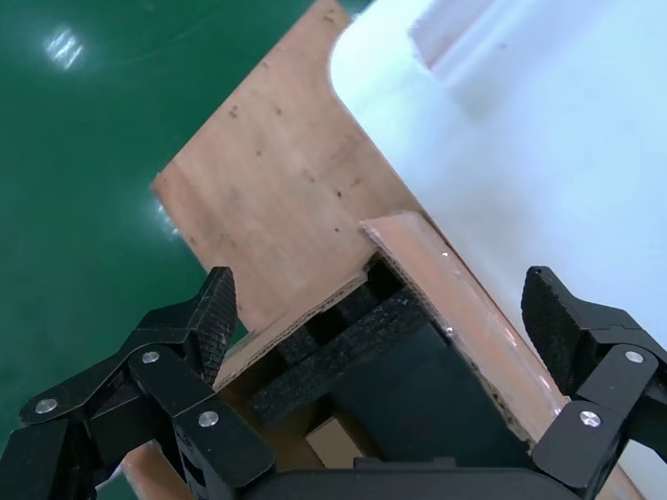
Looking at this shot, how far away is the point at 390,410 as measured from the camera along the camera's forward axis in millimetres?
578

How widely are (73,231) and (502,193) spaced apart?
65.3 cm

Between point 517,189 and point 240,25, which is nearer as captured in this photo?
point 517,189

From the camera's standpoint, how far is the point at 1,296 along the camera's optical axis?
763 mm

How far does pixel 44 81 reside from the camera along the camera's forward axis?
0.699 metres

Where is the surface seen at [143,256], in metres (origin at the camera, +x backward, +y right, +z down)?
(-0.698, -0.291, 0.011)

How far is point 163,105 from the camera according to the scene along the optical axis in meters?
0.652

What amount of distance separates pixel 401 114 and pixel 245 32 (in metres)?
0.350

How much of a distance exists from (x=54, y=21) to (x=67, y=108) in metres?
0.126

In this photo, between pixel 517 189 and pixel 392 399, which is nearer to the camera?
pixel 517 189

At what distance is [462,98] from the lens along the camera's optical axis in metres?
0.357

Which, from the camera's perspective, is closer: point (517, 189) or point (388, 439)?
point (517, 189)

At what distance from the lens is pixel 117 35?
2.160ft

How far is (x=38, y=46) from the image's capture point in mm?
690

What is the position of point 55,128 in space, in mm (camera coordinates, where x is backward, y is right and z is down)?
(-696, -422, -185)

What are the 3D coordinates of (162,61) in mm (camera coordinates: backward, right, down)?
(-648, -243, -267)

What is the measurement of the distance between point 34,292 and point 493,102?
753mm

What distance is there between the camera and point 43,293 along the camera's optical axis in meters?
0.742

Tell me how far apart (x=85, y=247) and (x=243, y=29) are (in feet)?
1.351

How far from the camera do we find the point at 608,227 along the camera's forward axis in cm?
34.8

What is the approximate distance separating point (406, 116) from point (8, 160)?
26.50 inches
